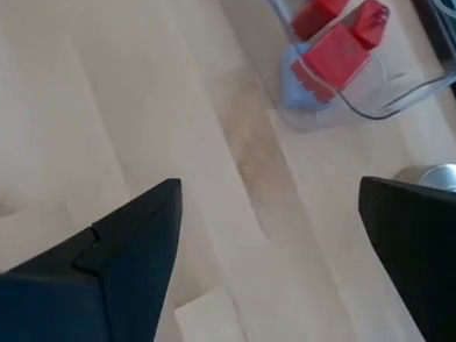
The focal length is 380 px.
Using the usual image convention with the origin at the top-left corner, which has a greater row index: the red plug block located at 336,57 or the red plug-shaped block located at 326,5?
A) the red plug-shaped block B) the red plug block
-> B
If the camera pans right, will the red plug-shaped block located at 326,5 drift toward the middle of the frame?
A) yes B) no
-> A
